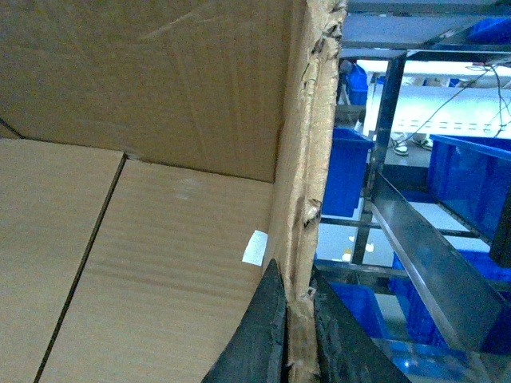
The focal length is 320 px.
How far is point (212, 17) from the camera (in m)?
0.164
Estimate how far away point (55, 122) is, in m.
0.282
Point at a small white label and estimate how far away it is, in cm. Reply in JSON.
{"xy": [254, 251], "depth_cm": 27.3}
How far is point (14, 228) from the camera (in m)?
0.277
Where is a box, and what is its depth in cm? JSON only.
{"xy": [211, 93], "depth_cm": 21.1}
